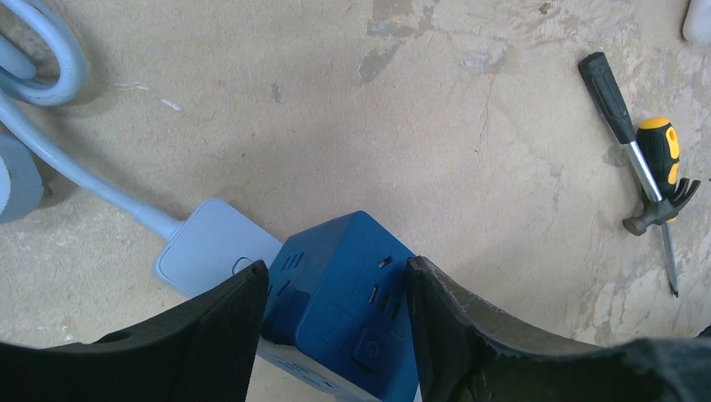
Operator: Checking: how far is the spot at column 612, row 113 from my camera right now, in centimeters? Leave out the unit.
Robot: 29.3
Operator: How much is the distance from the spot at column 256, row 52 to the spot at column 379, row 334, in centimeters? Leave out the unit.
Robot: 15.6
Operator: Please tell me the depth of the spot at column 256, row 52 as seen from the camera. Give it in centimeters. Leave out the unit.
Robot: 19.2
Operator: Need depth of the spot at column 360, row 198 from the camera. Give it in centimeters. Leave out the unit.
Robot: 22.5
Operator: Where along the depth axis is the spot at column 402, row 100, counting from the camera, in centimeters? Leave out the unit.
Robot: 23.0
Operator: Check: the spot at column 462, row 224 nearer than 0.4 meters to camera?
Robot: Yes
